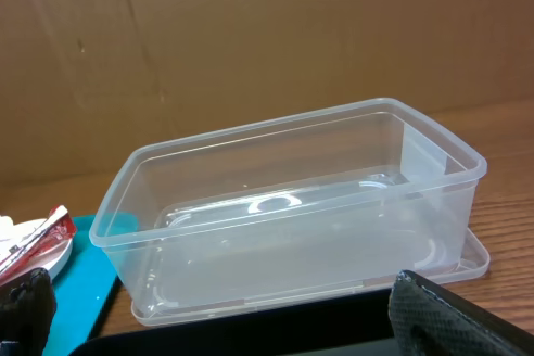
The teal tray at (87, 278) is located 35.6 cm from the end effector's fingertips.
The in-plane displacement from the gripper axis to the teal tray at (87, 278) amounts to 15.3 cm to the left and 21.9 cm down.
